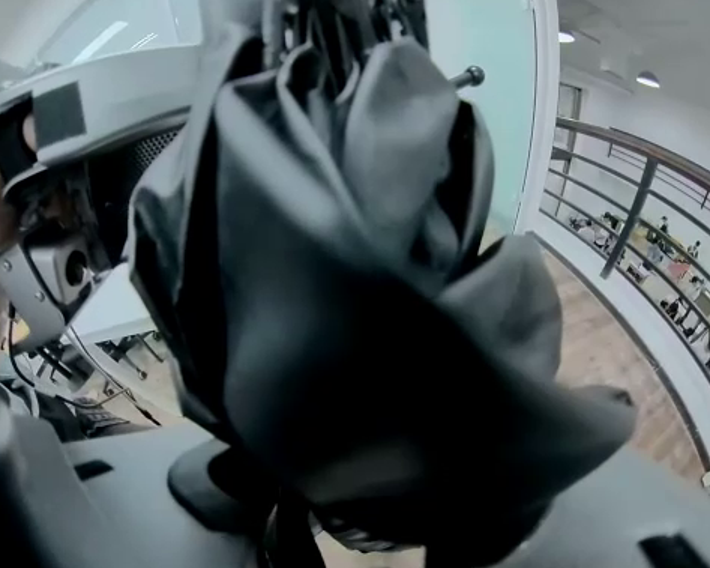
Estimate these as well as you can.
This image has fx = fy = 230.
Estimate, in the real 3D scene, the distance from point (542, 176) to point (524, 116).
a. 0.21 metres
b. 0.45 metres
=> b
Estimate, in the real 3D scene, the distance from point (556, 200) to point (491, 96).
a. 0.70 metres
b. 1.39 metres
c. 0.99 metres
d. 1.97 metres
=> c
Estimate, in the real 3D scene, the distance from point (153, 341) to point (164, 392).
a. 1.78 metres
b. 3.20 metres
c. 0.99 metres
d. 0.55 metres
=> d
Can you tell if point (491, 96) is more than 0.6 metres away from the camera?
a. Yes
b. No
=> a
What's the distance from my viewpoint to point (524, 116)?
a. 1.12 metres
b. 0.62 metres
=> a
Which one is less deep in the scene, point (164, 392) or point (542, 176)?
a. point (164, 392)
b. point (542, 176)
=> a
